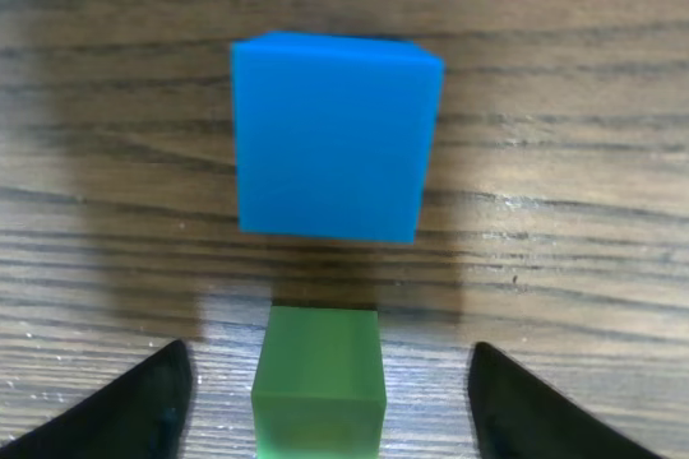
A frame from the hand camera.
(1) Hey, if I want the gripper to line up with the blue cube @ x=338, y=134, should it head down or up in the picture?
Solution: up
(2) To reach where the blue cube @ x=338, y=134 sits, must the green cube @ x=320, y=381 move closer to the camera or farther from the camera?
Solution: closer
(3) To get the blue cube @ x=338, y=134 to the green cube @ x=320, y=381, which way does it have to go in the frame: down or up?
Solution: down
